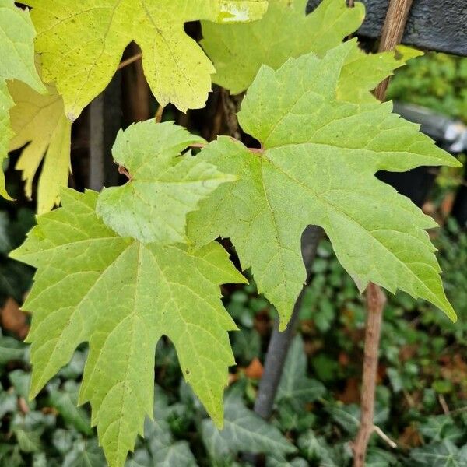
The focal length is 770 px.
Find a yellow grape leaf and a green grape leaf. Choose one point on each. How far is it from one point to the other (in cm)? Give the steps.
Yellow grape leaf: pixel (40, 142), depth ≈ 49.2 cm
Green grape leaf: pixel (322, 185), depth ≈ 42.1 cm
Gap in the image plane ≈ 17.4 cm
Depth gap = 49.2 − 42.1 = 7.1 cm
Straight-line distance = √(gap in the image plane² + depth gap²) = √(17.4² + 7.1²) = 18.8 cm
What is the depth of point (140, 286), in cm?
44.6
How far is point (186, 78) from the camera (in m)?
0.41
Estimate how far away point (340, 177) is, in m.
0.42
